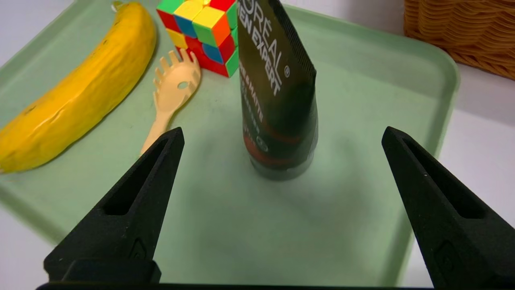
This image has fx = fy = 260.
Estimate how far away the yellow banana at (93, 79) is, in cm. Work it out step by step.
Actual size ≈ 17.1 cm
Endpoints: (9, 172), (150, 17)
Size in pixels = √((150 − 9)² + (172 − 17)²) = 210 px
Depth = focal length × actual size ÷ size in pixels = 260 × 17.1 ÷ 210 = 21.2 cm
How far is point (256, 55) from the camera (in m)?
0.106
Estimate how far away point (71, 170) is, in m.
0.208
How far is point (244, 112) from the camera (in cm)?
14.5
